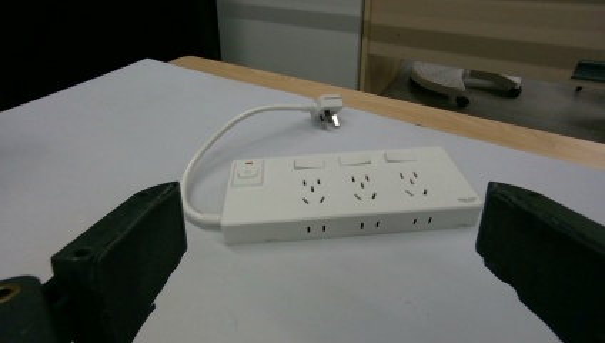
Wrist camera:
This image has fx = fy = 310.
Input: What depth does the camera see point x=89, y=246 at? Round it.
Output: About 6 cm.
Input: depth of point x=30, y=165
Round it.
Output: About 36 cm.
Input: Hey, which is nearer the camera, point x=371, y=216 or point x=331, y=67?
Output: Point x=371, y=216.
Input: What is the true 3D distance from point x=331, y=67 to point x=69, y=96? Round it.
Output: About 130 cm.
Input: What distance is point x=253, y=36 from the camera at? Round it.
Output: About 175 cm.
